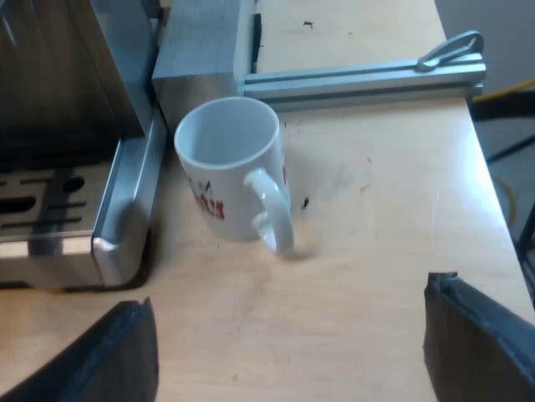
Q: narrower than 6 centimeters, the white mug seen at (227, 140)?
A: No
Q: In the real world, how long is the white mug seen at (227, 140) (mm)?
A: 117 millimeters
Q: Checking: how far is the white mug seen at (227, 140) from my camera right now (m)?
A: 0.439 meters
